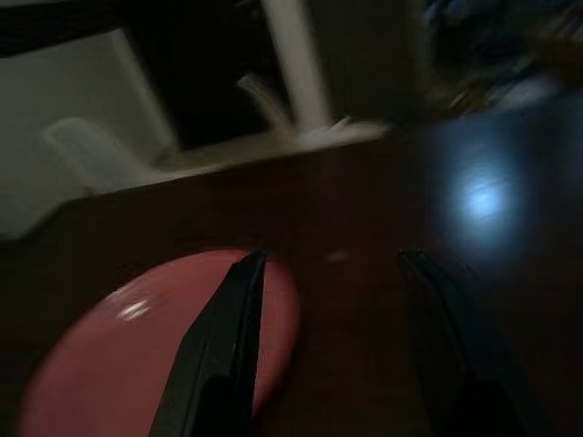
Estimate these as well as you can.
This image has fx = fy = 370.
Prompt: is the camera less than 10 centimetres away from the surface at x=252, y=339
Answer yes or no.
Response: Yes.

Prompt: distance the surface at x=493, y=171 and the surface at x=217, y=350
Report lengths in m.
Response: 0.430 metres.

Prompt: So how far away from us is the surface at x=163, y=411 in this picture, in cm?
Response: 6.2 centimetres.

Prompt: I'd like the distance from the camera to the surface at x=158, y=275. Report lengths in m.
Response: 0.386 metres.

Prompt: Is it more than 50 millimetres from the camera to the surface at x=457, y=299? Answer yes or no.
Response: Yes.

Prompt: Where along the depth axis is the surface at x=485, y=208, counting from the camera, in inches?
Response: 14.5 inches.

